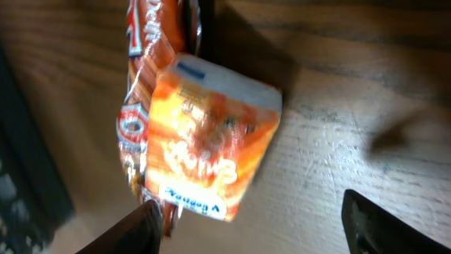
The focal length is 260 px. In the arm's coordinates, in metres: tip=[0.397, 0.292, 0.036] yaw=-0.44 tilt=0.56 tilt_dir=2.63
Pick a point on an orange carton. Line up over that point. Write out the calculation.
Orange carton: at (208, 149)
Where the gripper would land: (289, 166)
Offset right in the image ≈ -0.020 m
Offset up in the image ≈ 0.021 m
Image right, in the arm's axes = (cos(yaw), sin(yaw)) = (cos(-0.44), sin(-0.44)) = (0.905, -0.426)
Image up, in the arm's axes = (-sin(yaw), cos(yaw)) = (0.426, 0.905)
Move = offset right × image right + offset up × image up = -0.020 × (0.905, -0.426) + 0.021 × (0.426, 0.905) = (-0.009, 0.028) m
Goal = tip + move = (0.397, 0.292) + (-0.009, 0.028) = (0.388, 0.320) m
Distance to move = √((-0.009)² + 0.028²) = 0.029 m
Already lined up (within 0.02 m)? 0.029 ≥ 0.02, so no
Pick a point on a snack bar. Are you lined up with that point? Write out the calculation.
Snack bar: at (153, 30)
Where the gripper would land: (289, 166)
Offset right in the image ≈ -0.051 m
Offset up in the image ≈ 0.064 m
Image right, in the arm's axes = (cos(yaw), sin(yaw)) = (cos(-0.44), sin(-0.44)) = (0.905, -0.426)
Image up, in the arm's axes = (-sin(yaw), cos(yaw)) = (0.426, 0.905)
Move = offset right × image right + offset up × image up = -0.051 × (0.905, -0.426) + 0.064 × (0.426, 0.905) = (-0.019, 0.080) m
Goal = tip + move = (0.397, 0.292) + (-0.019, 0.080) = (0.378, 0.372) m
Distance to move = √((-0.019)² + 0.080²) = 0.082 m
Lined up (within 0.02 m)? 0.082 ≥ 0.02, so no
